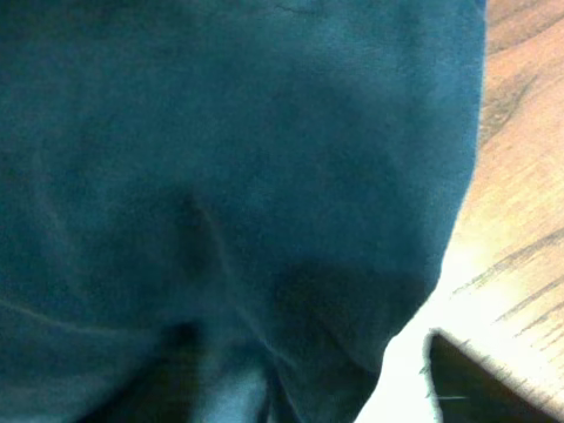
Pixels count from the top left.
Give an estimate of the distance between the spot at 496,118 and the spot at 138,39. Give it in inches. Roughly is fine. 5 inches
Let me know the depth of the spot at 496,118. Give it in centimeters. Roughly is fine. 14 centimeters
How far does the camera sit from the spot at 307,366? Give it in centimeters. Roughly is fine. 13 centimeters
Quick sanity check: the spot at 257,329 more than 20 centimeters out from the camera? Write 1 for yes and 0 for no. 0
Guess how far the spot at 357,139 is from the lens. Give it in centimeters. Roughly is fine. 13 centimeters
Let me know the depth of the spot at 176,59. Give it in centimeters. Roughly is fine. 12 centimeters
